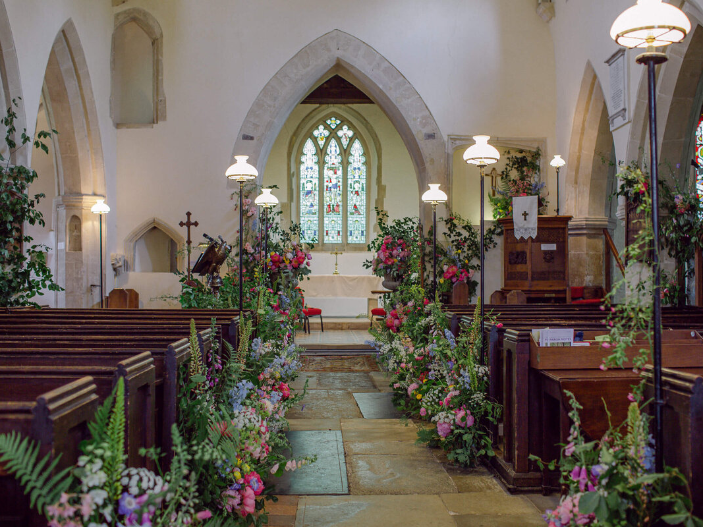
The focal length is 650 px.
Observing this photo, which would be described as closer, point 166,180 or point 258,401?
point 258,401

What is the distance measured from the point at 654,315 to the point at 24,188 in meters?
5.15

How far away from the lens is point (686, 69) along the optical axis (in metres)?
5.97

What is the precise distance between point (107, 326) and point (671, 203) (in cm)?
457

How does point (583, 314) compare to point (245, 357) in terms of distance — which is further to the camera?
point (583, 314)

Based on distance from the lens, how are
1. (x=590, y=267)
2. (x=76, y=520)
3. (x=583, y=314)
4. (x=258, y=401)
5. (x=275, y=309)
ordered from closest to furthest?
1. (x=76, y=520)
2. (x=258, y=401)
3. (x=583, y=314)
4. (x=275, y=309)
5. (x=590, y=267)

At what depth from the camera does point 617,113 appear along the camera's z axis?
6819mm

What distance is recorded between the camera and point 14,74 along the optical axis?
18.5ft

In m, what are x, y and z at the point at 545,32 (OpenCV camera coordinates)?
(2.64, -3.13, 8.88)

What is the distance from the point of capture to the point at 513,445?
10.5ft

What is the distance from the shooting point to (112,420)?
1.49 meters

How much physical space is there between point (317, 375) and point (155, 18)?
5.49 m

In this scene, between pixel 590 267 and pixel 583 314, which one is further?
pixel 590 267

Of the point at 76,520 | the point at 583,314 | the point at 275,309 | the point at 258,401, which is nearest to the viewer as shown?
the point at 76,520

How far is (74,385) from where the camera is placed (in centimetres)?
155

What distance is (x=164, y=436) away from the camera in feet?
7.42

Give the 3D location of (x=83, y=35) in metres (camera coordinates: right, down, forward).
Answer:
(-3.13, -2.66, 7.50)

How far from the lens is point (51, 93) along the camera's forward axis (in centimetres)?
760

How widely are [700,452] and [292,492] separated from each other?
1.91 metres

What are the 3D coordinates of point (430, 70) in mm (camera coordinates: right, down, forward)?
(1063, -2595, 8769)

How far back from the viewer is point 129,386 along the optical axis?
1.84 m

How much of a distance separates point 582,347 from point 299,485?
149cm

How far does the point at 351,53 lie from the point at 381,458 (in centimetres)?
646
